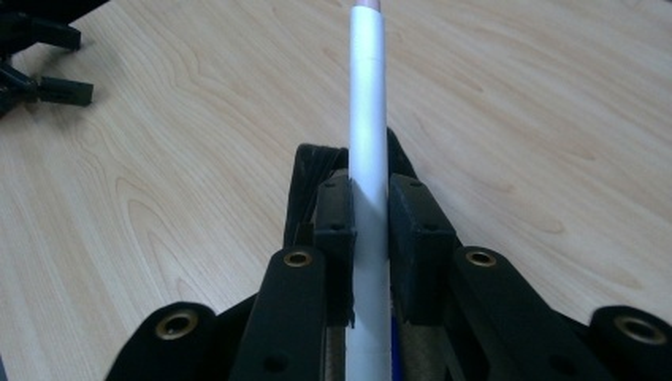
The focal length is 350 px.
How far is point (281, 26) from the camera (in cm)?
36.2
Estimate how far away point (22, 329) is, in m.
0.25
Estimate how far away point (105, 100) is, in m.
0.34
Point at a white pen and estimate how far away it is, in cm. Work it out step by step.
Pixel: (368, 150)
Endpoints: (351, 190), (387, 190)
Apparent size = 387 − 351 = 36 px
Real size ≈ 1.1 cm
Depth = focal length × real size / apparent size = 350 × 1.1 / 36 = 10.7 cm
